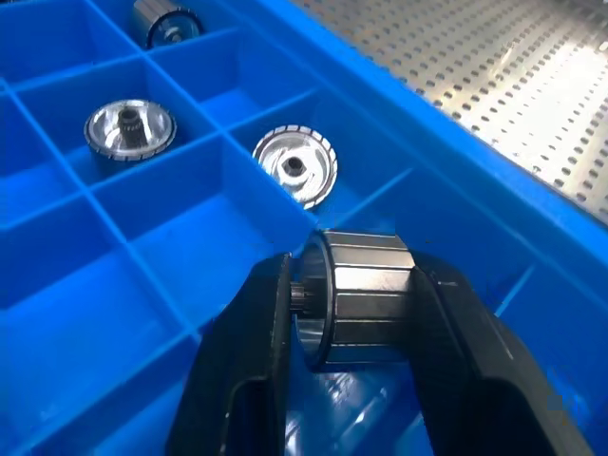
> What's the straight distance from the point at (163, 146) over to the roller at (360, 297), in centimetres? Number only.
10.5
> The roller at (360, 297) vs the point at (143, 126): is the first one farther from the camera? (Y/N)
N
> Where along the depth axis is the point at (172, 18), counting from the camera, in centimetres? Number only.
18.7
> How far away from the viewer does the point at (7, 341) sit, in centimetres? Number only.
11.8
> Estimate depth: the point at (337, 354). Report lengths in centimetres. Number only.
8.1
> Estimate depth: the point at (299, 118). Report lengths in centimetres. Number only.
16.6
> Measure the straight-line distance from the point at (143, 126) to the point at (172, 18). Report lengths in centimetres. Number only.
7.8
